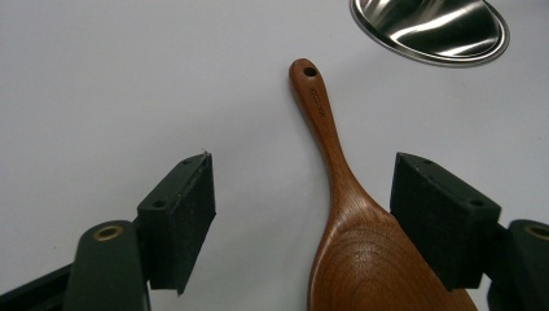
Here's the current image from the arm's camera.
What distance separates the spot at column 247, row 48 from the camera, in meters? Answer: It's roughly 0.228 meters from the lens.
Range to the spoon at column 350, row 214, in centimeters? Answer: It's 14.8 centimeters away.
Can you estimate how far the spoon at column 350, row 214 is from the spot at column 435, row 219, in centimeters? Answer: 7.3 centimeters
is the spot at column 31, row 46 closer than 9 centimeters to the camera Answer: no
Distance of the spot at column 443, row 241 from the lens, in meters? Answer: The camera is 0.073 meters from the spot at column 443, row 241.
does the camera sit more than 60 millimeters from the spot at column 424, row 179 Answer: yes
